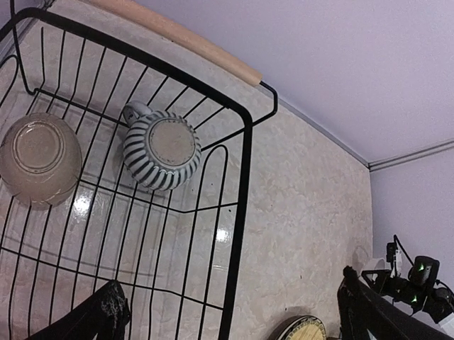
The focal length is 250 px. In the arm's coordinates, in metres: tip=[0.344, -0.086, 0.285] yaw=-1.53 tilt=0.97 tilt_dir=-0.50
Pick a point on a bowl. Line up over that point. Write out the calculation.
Bowl: pixel (39, 159)
Going straight down, the gripper lands at: (110, 262)
Offset right in the picture ≈ -0.104 m
Offset up in the picture ≈ 0.098 m
Picture right, in the arm's axes = (cos(yaw), sin(yaw)) = (cos(-1.53), sin(-1.53)) = (0.041, -0.999)
Picture up, in the arm's axes = (-sin(yaw), cos(yaw)) = (0.999, 0.041)
Move = offset right × picture right + offset up × picture up = -0.104 × (0.041, -0.999) + 0.098 × (0.999, 0.041) = (0.094, 0.108) m
Goal = tip + move = (0.344, -0.086) + (0.094, 0.108) = (0.438, 0.022) m
Length of the move = √(0.094² + 0.108²) = 0.143 m
Already lined up (within 0.02 m)? 0.143 ≥ 0.02, so no
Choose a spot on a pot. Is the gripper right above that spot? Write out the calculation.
Pot: pixel (162, 152)
Going straight down, the gripper lands at: (110, 262)
Offset right in the picture ≈ 0.030 m
Offset up in the picture ≈ 0.128 m
Picture right, in the arm's axes = (cos(yaw), sin(yaw)) = (cos(-1.53), sin(-1.53)) = (0.041, -0.999)
Picture up, in the arm's axes = (-sin(yaw), cos(yaw)) = (0.999, 0.041)
Move = offset right × picture right + offset up × picture up = 0.030 × (0.041, -0.999) + 0.128 × (0.999, 0.041) = (0.129, -0.025) m
Goal = tip + move = (0.344, -0.086) + (0.129, -0.025) = (0.473, -0.111) m
Length of the move = √(0.129² + (-0.025)²) = 0.131 m
Lined up (within 0.02 m)? 0.131 ≥ 0.02, so no
